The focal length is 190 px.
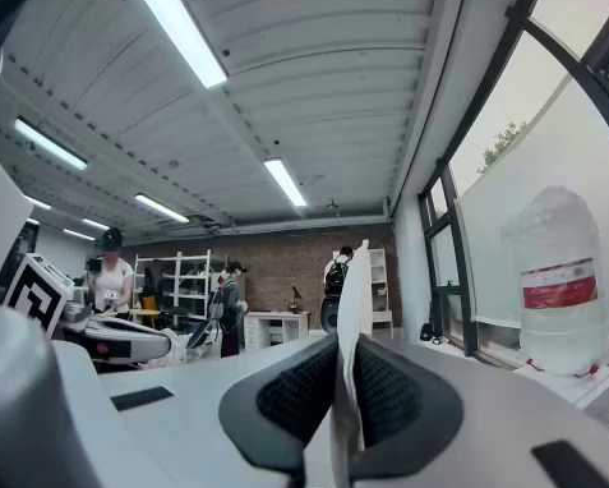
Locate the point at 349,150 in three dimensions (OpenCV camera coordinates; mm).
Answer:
(568, -1278, 2403)

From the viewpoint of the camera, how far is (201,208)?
4035 millimetres

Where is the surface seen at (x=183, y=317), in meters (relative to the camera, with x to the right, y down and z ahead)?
(-2.794, 1.636, 4.094)

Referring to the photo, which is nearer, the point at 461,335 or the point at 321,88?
the point at 321,88

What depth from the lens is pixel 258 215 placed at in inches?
187.74

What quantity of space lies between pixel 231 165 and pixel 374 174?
7.408 feet

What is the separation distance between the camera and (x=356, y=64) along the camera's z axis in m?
1.262

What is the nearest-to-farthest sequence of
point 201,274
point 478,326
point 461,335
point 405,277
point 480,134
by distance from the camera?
point 480,134 → point 478,326 → point 461,335 → point 405,277 → point 201,274

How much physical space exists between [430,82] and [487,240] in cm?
151.0

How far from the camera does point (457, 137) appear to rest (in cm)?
145.6

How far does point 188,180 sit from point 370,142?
10.125ft

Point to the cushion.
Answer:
(350,294)

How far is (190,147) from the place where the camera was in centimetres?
240.4

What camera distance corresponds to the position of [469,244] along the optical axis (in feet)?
5.053

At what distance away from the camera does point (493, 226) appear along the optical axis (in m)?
1.136

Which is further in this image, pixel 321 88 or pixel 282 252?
pixel 282 252

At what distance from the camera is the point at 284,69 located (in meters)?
1.384

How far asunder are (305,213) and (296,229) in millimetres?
407
